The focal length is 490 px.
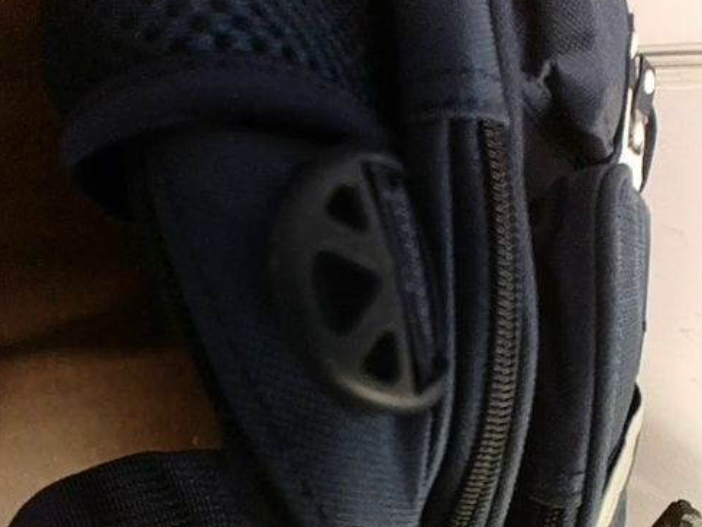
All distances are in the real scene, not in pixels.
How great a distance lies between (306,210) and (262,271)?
1.1cm

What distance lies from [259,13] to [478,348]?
0.065 metres

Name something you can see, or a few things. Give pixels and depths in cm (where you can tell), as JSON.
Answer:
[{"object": "net pocket", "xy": [223, 9]}, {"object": "flat strap", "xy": [64, 517], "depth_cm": 7.9}, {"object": "round hard plastic ring", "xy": [353, 300]}]

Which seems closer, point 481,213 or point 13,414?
point 481,213

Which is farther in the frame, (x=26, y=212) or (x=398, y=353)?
(x=26, y=212)

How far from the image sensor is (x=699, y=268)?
0.593m

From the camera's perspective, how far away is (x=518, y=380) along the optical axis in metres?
0.079

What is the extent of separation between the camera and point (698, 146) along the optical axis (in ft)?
1.936

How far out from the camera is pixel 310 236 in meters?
0.068

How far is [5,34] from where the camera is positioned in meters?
0.105

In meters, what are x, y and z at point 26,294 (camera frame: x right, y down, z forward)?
(-0.092, 0.007, 0.118)

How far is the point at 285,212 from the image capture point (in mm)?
68

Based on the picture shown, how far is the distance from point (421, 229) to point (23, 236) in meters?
0.111

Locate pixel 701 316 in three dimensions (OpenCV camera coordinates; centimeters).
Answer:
(51.8, 6.7, 59.0)

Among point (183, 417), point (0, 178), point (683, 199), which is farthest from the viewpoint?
point (683, 199)

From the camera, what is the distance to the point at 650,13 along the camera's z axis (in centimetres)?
50.3

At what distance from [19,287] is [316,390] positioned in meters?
0.103

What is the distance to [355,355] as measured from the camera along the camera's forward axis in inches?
2.63
